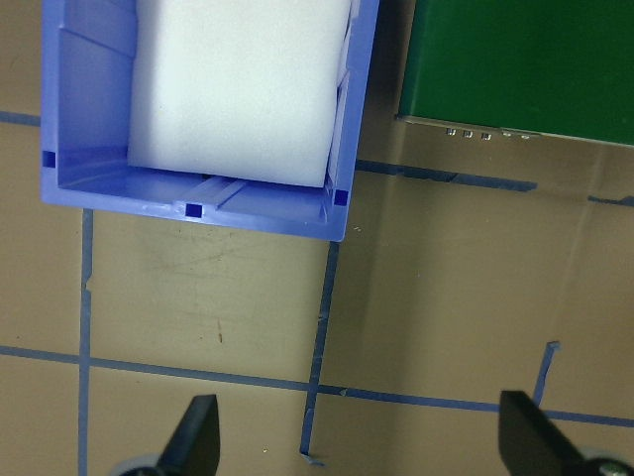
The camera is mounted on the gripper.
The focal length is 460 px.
1. Tell me the distance from the viewpoint to point 575,77. Report lengths in cm. Format: JSON
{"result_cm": 34.2}
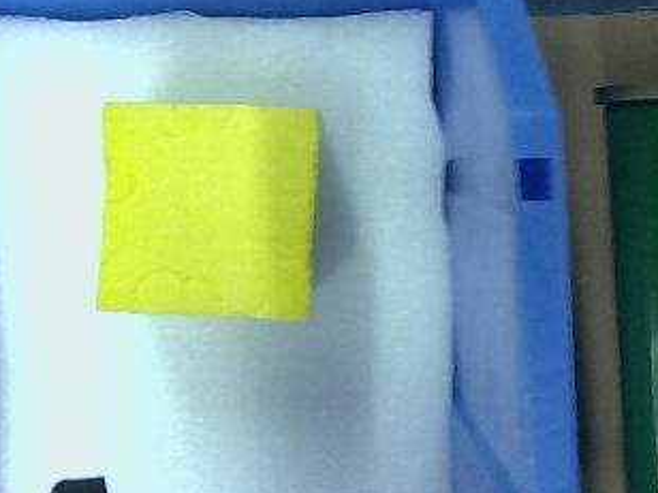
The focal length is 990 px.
2. Tell me the distance from the viewpoint to point 227,152. Report lengths in cm. Format: JSON
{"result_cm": 27.1}
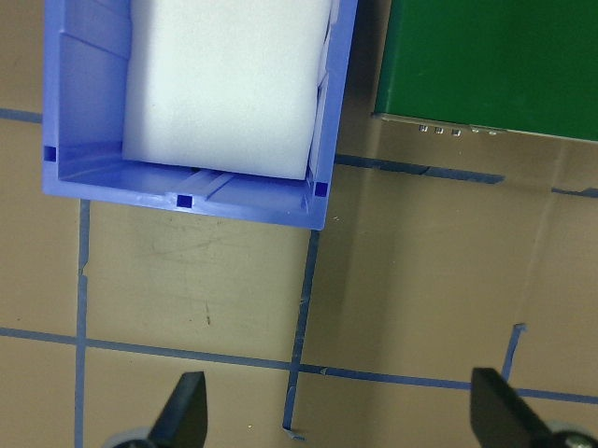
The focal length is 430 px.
3. Tell me the distance from the viewpoint to point 350,19. Report lengths in cm. Format: JSON
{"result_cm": 27.7}
